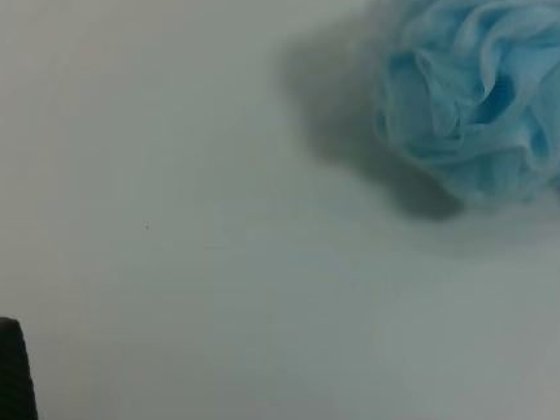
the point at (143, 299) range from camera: 39cm
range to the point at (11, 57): 47cm
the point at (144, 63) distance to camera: 47cm
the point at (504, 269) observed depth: 39cm
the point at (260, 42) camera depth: 48cm
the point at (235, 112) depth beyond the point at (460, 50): 10cm
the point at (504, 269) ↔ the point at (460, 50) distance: 12cm
